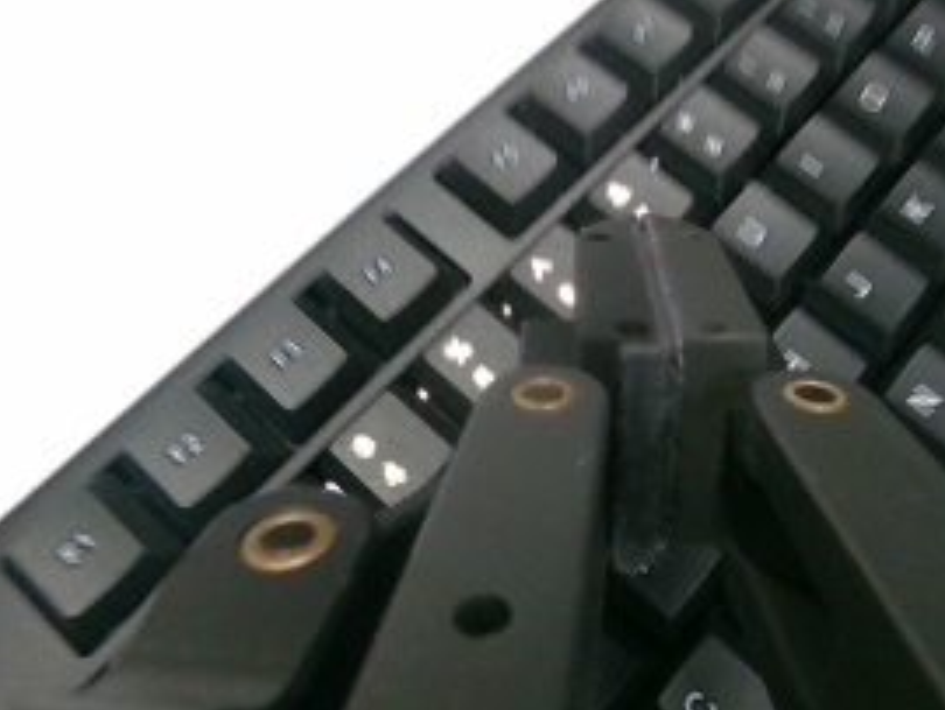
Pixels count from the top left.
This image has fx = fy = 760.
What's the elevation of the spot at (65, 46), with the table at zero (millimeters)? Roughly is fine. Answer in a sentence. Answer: Its height is 0 mm.
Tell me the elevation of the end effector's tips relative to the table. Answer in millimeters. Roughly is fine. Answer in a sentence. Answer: I'd estimate 31 mm.
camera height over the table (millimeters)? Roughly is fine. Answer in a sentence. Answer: The camera is at 128 mm.
